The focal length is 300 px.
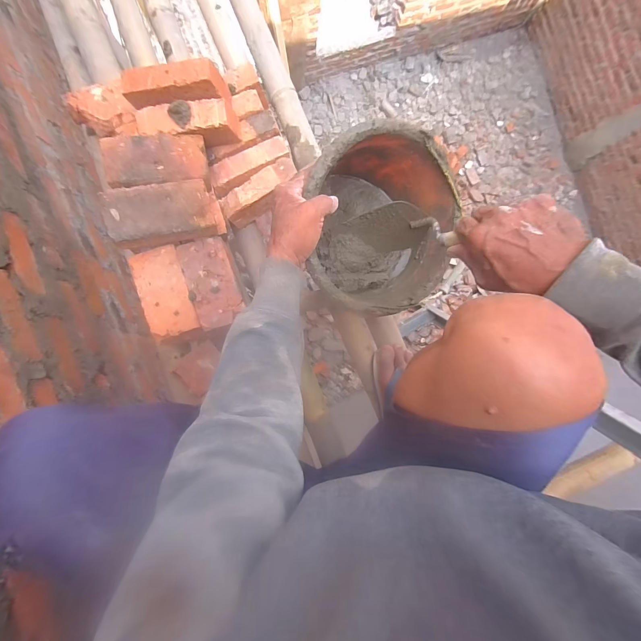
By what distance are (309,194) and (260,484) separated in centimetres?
31.4

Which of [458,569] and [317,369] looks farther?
[317,369]

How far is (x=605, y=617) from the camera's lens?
0.463 feet

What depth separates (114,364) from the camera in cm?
62.3

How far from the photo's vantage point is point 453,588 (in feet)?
0.59

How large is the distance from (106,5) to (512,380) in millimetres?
931

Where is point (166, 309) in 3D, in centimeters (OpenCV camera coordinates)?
(-25.4, -1.9, 49.5)

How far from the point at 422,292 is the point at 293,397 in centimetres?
28.9

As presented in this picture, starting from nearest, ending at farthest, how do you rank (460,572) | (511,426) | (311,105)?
(460,572)
(511,426)
(311,105)

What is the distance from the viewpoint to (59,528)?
21.6cm

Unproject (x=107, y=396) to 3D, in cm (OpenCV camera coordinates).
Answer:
(-40.9, 14.6, 57.7)

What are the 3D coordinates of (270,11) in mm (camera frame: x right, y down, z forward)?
(-240, -1480, 1440)

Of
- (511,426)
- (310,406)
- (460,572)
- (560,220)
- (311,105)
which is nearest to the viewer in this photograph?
(460,572)

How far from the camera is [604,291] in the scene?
0.26 meters

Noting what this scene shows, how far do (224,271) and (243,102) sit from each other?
0.31 metres

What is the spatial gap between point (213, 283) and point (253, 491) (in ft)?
1.15

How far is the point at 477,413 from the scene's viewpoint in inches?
8.34

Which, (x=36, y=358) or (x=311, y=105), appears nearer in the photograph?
(x=36, y=358)

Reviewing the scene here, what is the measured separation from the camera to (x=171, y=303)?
498mm

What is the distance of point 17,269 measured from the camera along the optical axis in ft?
1.57

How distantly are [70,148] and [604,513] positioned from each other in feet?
3.78

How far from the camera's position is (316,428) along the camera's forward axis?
2.029 feet
